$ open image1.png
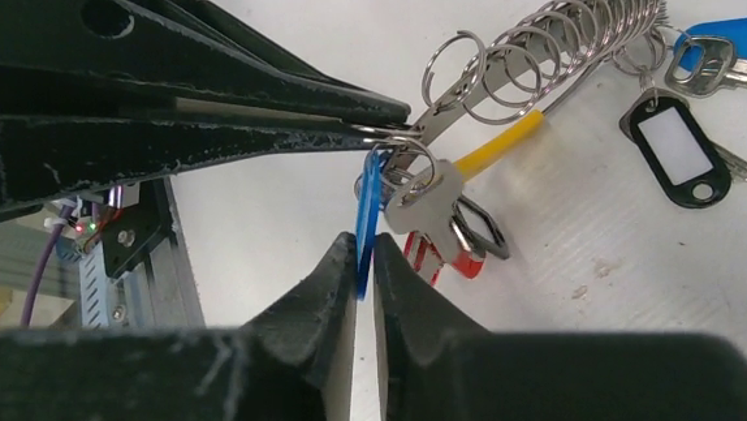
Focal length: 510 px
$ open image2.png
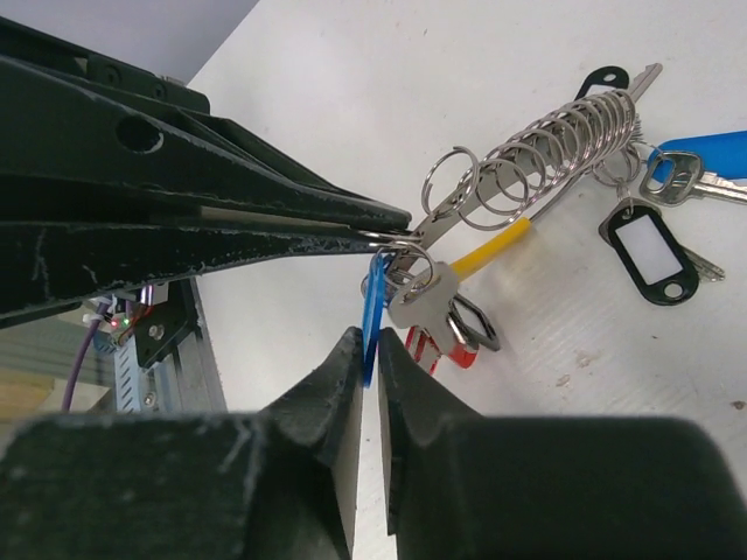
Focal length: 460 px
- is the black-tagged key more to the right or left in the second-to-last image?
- Right
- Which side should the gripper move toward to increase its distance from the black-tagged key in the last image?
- Left
